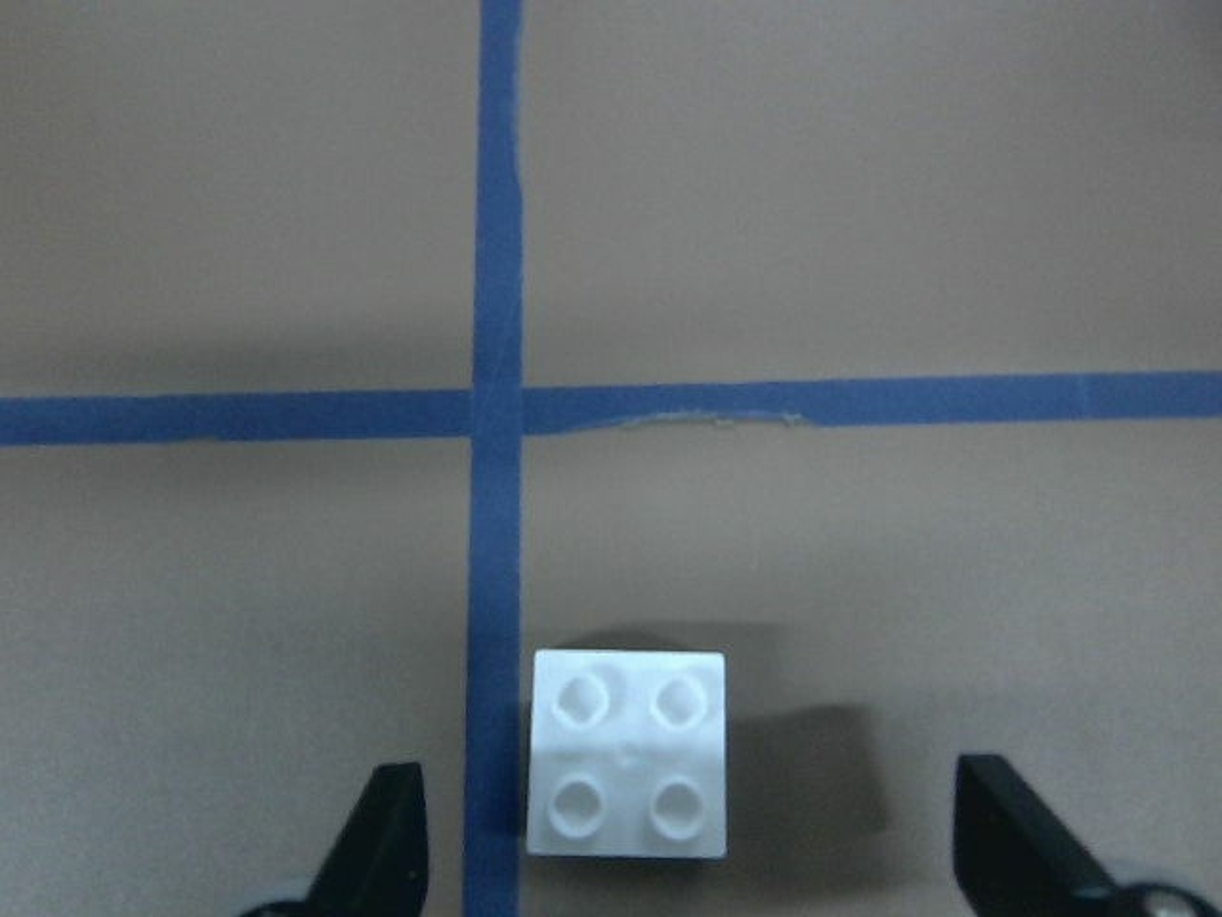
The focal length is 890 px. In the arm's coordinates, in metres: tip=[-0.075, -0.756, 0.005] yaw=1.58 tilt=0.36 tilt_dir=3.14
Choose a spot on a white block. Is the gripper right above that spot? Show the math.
White block: pixel (625, 725)
Spot straight below the gripper: (684, 779)
Offset right in the picture: about -0.011 m
Offset up in the picture: about 0.010 m
Picture right, in the arm's axes = (cos(yaw), sin(yaw)) = (cos(1.58), sin(1.58)) = (-0.009, 1.000)
Picture up, in the arm's axes = (-sin(yaw), cos(yaw)) = (-1.000, -0.009)
Move = offset right * picture right + offset up * picture up = -0.011 * (-0.009, 1.000) + 0.010 * (-1.000, -0.009) = (-0.010, -0.011) m
Goal = tip + move = (-0.075, -0.756) + (-0.010, -0.011) = (-0.085, -0.767) m
Distance to move = sqrt((-0.010)^2 + (-0.011)^2) = 0.015 m
Lined up (within 0.02 m)? 0.015 < 0.02, so yes
